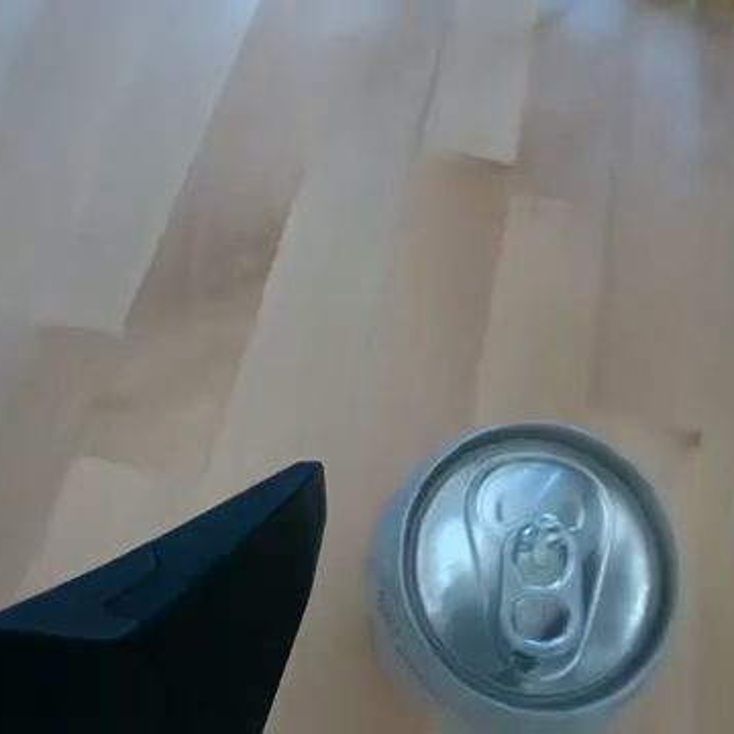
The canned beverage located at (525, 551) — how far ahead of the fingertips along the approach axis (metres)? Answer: 0.103 metres
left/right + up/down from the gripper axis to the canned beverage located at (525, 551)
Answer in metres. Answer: right 0.011 metres and down 0.085 metres
